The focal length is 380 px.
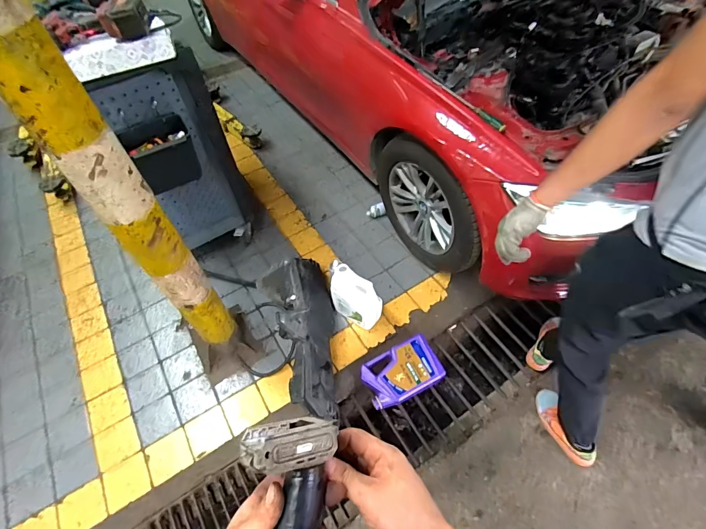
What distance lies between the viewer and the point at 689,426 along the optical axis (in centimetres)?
140.7

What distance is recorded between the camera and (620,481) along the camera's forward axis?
131.0 cm

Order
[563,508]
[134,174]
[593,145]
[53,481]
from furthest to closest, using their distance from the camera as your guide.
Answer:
[53,481] → [563,508] → [134,174] → [593,145]

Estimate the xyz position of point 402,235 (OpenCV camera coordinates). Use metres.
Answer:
(0.256, -0.147, 1.946)

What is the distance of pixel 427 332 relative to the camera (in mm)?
1711

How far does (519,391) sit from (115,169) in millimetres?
1580

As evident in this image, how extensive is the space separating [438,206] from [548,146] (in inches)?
18.30

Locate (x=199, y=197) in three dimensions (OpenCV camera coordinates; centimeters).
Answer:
(-67.9, -29.6, 167.3)

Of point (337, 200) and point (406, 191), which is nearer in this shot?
point (406, 191)

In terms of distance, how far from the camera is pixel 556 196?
74.5cm

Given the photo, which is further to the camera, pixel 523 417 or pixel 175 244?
pixel 523 417

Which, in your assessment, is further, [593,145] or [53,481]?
[53,481]

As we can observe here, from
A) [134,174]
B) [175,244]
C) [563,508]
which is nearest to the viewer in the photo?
[134,174]

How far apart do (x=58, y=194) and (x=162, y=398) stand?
5.224 feet

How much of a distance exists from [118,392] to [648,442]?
2.07 meters

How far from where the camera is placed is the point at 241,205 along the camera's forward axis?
71.27 inches

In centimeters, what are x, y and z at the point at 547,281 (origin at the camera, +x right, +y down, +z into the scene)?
(72.8, 6.3, 141.7)

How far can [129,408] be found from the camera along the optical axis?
1531 millimetres

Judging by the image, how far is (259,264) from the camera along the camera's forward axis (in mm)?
1840

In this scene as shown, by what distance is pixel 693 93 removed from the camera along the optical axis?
59.1cm

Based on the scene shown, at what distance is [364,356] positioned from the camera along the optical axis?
1.60 metres

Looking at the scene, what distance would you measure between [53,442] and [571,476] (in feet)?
6.38

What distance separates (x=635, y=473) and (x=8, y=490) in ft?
7.42
